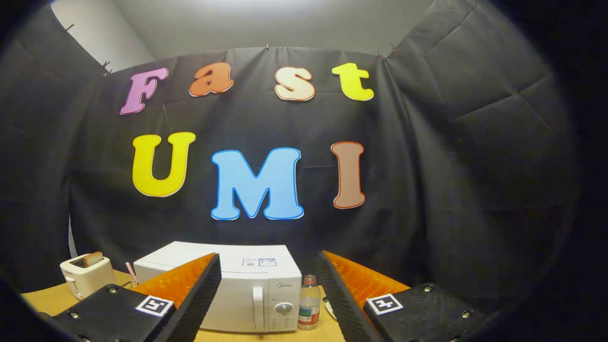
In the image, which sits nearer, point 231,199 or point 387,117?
point 231,199

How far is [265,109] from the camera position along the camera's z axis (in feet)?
2.663

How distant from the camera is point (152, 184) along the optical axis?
674 millimetres

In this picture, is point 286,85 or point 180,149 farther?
point 286,85

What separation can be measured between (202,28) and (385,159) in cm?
234.0

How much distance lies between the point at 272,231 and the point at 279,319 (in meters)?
0.391

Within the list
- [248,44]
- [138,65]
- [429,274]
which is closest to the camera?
[429,274]

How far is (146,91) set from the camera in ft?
2.508

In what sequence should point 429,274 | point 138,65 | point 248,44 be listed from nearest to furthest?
point 429,274
point 138,65
point 248,44

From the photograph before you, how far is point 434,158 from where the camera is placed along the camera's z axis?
69.6 cm

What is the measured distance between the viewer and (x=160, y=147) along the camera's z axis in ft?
2.352

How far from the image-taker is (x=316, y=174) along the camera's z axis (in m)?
0.781

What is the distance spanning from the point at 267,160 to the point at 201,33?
84.07 inches

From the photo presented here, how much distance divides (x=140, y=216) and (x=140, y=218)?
0.010m

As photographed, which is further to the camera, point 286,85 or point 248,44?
point 248,44

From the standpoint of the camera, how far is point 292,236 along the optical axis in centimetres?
72.2

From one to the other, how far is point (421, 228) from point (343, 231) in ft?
1.085

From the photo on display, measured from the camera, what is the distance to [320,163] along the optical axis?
79.1 cm

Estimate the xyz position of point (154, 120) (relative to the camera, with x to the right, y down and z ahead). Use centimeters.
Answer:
(-67.2, -27.3, 74.2)

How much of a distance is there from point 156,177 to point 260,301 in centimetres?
67.9

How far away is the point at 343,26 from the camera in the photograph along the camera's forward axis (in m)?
1.595

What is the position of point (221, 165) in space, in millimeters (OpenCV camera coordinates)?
(-308, -27, 734)

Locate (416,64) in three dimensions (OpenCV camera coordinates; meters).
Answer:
(0.568, -0.577, 0.753)
